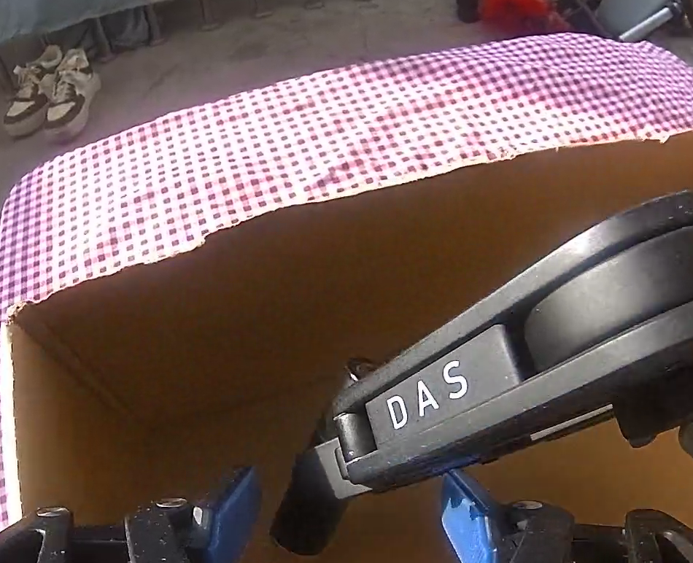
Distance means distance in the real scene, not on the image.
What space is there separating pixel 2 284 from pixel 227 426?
17.5 centimetres

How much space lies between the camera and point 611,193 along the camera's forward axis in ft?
0.627

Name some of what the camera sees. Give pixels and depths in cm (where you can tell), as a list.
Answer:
- cylinder (310, 505)
- checked cloth (350, 125): 33.5 cm

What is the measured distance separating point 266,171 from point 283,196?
26mm

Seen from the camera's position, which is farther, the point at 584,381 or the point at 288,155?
the point at 288,155

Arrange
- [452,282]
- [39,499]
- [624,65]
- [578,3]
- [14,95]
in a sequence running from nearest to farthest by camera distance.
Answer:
[39,499]
[452,282]
[624,65]
[578,3]
[14,95]

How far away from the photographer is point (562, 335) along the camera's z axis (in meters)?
0.072

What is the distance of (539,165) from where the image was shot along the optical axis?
170 millimetres

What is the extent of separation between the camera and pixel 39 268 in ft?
0.932

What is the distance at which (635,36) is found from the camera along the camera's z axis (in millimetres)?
730

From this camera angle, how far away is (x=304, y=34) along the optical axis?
1202mm

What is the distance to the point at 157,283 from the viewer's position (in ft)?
0.520

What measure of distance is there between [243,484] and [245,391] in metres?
0.100

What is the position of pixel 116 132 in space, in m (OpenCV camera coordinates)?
(-0.467, -0.316, 1.028)

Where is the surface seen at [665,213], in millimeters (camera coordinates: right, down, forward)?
(43, -11, 65)

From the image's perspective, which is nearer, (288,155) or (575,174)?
(575,174)

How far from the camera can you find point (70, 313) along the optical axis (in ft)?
0.506

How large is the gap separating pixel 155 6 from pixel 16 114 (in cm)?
41.7
